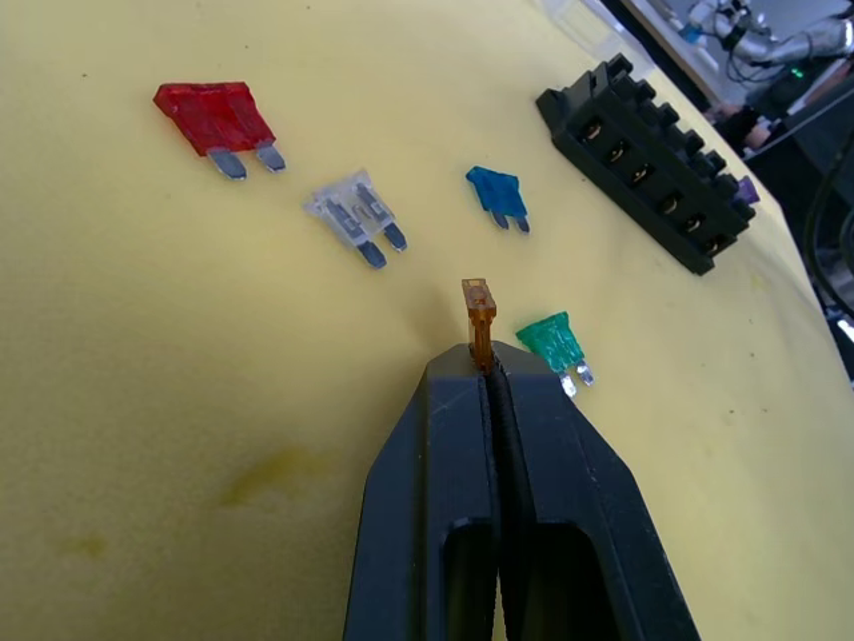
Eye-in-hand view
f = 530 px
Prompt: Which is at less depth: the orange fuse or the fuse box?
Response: the orange fuse

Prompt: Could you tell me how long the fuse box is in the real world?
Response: roughly 10.3cm

